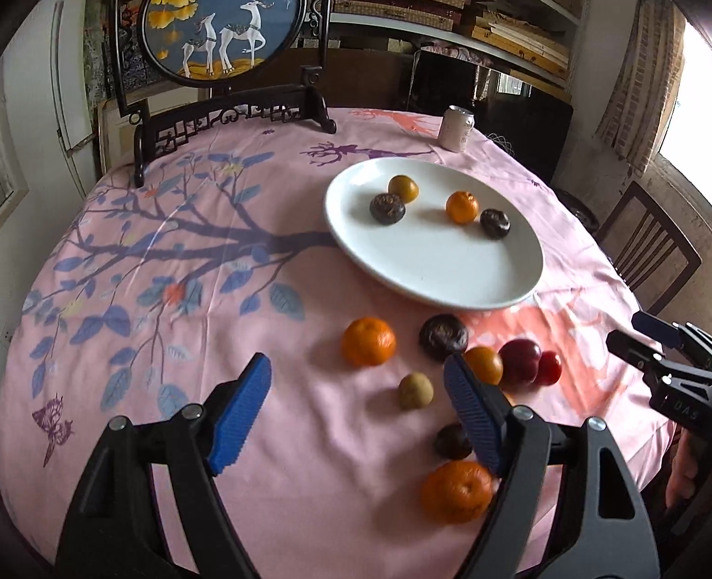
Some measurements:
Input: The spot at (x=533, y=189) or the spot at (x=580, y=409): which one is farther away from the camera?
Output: The spot at (x=533, y=189).
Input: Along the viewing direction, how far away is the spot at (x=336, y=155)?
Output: 41.0 cm.
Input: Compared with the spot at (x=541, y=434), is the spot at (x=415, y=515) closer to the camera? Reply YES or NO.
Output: NO.
